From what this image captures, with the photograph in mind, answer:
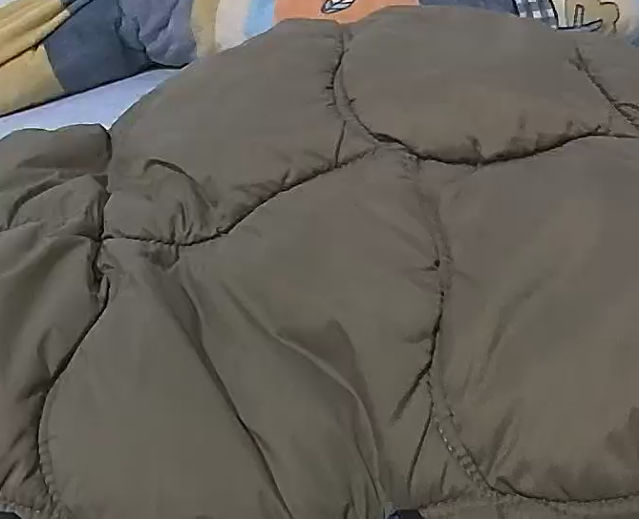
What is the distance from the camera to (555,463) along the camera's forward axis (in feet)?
0.34

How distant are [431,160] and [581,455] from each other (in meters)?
0.09

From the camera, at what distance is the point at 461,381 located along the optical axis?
118 millimetres

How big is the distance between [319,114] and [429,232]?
5.7cm

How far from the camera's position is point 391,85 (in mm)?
181

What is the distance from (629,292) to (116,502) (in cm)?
12.5

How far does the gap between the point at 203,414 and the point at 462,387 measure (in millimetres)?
54

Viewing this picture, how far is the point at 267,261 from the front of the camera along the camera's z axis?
0.477 ft

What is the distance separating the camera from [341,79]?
0.615 feet

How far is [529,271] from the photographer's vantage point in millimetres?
134

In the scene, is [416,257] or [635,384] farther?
[416,257]

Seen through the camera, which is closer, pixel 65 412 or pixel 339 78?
pixel 65 412

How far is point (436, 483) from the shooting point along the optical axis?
0.10 m

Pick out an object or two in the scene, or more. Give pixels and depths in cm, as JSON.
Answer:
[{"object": "quilted brown jacket", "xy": [308, 339], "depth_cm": 12.7}, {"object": "patchwork blanket", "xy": [174, 5], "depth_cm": 62.6}]

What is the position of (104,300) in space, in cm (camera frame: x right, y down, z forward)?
(-5.4, 0.9, 14.1)

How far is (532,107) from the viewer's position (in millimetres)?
173

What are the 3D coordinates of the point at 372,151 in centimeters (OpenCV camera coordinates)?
(1.6, -3.2, 16.9)

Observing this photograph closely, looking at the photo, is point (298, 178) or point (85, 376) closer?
point (85, 376)
